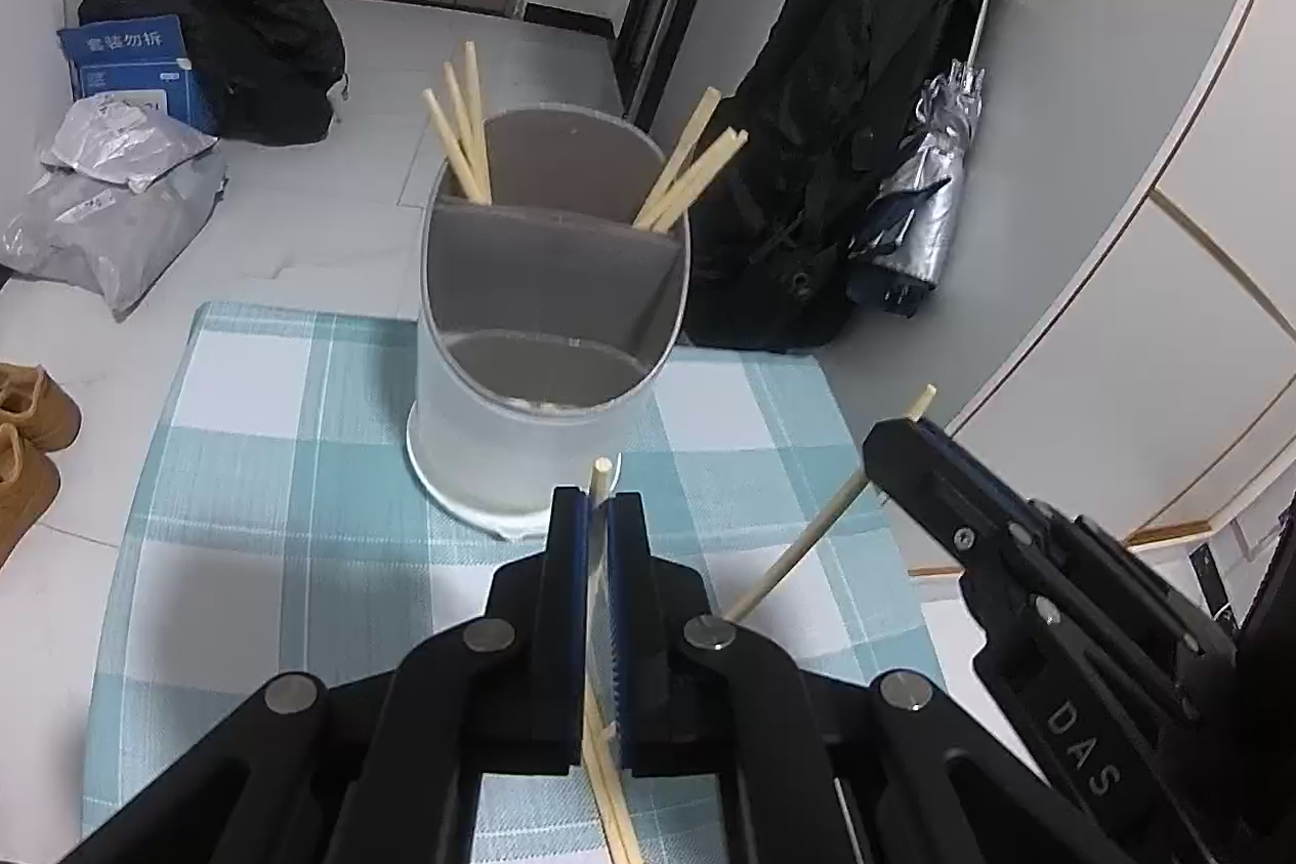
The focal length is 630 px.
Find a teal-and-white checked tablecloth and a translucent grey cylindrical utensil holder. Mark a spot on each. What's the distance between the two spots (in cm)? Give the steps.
Teal-and-white checked tablecloth: pixel (263, 436), depth ≈ 30.9 cm
Translucent grey cylindrical utensil holder: pixel (488, 436), depth ≈ 25.5 cm
Difference in the image plane ≈ 13.5 cm
Depth difference = 30.9 - 25.5 = 5.4 cm
Straight-line distance = sqrt(difference in the image plane^2 + depth difference^2) = sqrt(13.5^2 + 5.4^2) = 14.5 cm
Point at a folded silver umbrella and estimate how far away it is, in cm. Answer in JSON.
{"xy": [929, 192], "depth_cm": 44.2}
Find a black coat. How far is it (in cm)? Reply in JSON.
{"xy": [837, 119], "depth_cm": 45.6}
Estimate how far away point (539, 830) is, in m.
0.211
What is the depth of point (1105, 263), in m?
0.339
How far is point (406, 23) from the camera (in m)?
1.954
